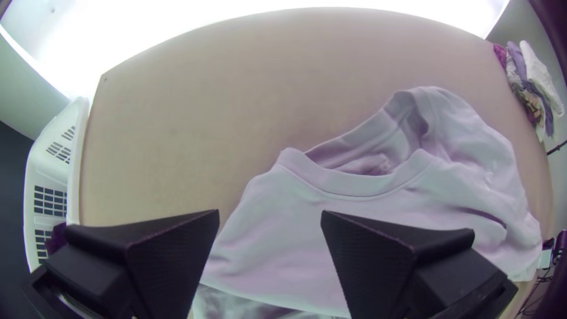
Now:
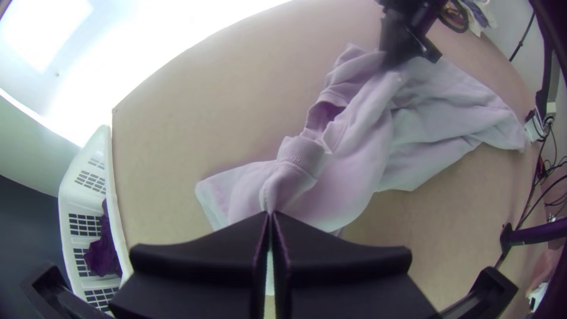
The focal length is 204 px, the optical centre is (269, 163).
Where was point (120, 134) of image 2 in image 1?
[97, 123]
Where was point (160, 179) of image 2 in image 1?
hidden
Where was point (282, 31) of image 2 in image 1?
[383, 53]
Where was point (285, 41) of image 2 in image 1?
[389, 75]
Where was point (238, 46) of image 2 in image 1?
[317, 48]
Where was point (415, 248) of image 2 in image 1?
out of view
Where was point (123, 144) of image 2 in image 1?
[98, 144]
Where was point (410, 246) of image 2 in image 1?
out of view
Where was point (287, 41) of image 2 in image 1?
[392, 77]
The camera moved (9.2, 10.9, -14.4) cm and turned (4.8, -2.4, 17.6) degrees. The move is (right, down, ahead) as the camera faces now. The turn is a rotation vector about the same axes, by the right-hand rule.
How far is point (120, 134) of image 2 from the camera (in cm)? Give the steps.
In image 1: (97, 123)
Lens distortion: too large to triangulate
Depth by eye ≈ 38.8 cm
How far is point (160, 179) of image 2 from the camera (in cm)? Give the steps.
In image 1: hidden, so can't triangulate
Depth by eye ≈ 31.6 cm
